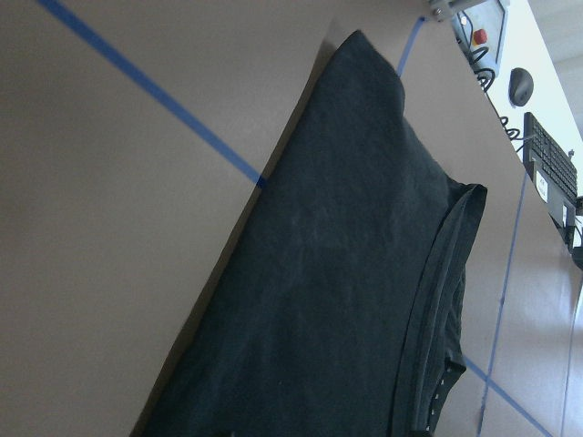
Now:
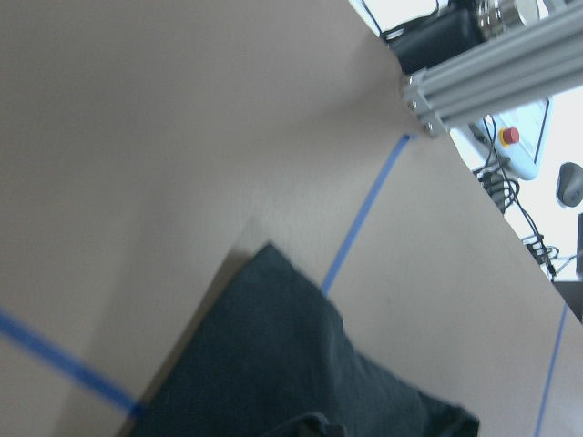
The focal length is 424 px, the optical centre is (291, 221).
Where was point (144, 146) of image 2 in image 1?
out of view
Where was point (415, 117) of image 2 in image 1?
[427, 2]
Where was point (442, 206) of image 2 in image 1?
[447, 80]
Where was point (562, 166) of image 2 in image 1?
[513, 71]
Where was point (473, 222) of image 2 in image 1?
[466, 97]
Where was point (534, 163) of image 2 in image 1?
[495, 63]
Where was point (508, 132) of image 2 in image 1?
[479, 33]
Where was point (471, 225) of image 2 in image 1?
[465, 99]
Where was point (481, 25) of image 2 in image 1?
out of view
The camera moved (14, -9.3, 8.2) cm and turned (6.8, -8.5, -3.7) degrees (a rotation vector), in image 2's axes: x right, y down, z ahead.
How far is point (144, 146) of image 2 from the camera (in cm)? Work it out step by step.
Match in image 1: out of view, so can't triangulate
Estimated depth ≈ 29.9 cm
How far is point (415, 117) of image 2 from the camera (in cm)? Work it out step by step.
Match in image 1: (427, 2)
Lens distortion: small
With the camera's turn undone = (427, 2) rotated by (-6.8, 8.5, 3.7) degrees = (504, 62)
Parallax in x = 504 - 415 = 89 px
Pixels from centre = 504 - 291 = 213 px
Depth = (focal length * move right - pixels from centre * move ahead) / parallax = (424 * 14 - 213 * 8.2) / 89 = (5936 - 1746.6) / 89 = 4189.4 / 89 = 47.1 cm
